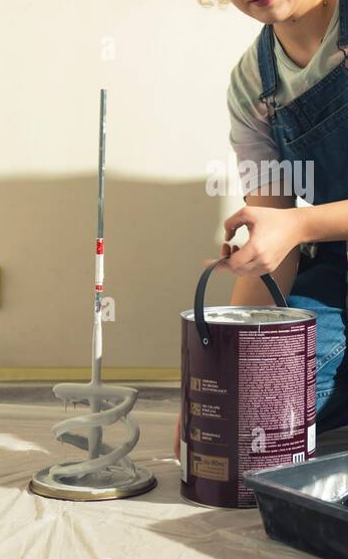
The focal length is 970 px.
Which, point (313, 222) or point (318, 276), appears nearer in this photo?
point (313, 222)

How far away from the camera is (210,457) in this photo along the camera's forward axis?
3.74ft

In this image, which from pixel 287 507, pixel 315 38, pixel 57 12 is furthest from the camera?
pixel 57 12

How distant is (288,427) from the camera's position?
3.68 feet

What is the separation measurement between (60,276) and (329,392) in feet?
2.11

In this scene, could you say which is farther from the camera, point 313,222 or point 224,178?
point 224,178

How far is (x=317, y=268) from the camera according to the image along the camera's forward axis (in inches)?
57.6

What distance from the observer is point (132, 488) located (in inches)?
47.4

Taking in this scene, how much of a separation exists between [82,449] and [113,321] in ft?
1.81

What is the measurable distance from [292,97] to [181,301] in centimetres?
56

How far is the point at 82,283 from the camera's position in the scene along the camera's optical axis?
183cm

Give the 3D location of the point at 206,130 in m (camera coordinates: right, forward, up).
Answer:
(0.06, 1.78, 0.27)

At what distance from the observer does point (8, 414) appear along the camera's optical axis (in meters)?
1.60

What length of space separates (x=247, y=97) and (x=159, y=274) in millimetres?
456

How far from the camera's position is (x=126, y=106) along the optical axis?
70.4 inches

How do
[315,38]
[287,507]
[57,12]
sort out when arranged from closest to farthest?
[287,507] < [315,38] < [57,12]

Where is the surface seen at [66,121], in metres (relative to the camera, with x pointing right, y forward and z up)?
(-0.20, 1.80, 0.29)

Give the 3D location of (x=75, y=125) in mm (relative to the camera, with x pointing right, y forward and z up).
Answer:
(-179, 1794, 282)

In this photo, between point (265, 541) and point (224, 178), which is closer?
point (265, 541)

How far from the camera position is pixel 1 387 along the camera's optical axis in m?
1.80

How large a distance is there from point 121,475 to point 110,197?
694 mm

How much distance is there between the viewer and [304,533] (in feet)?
3.19
